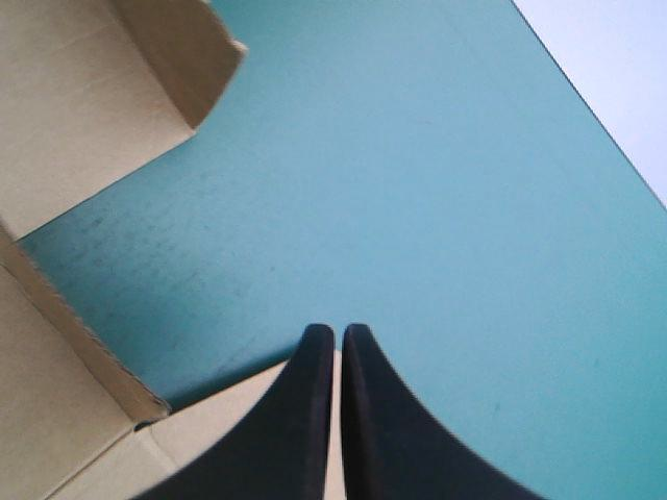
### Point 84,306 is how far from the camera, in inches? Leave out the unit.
9.2

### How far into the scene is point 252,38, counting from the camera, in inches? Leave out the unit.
10.7

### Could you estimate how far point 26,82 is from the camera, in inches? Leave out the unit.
9.0

